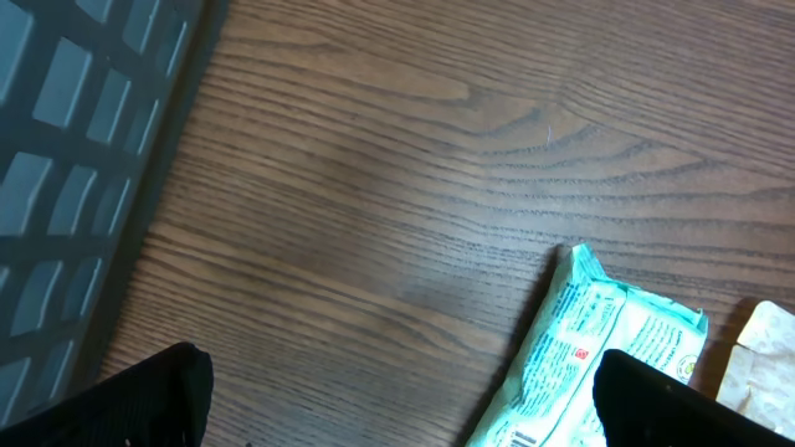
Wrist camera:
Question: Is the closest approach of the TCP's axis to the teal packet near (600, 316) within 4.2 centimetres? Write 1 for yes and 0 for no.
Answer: 0

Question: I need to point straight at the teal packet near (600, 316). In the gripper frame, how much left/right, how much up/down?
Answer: 3.6 inches right, 1.8 inches down

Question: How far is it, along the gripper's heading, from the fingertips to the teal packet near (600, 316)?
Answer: 2.9 inches

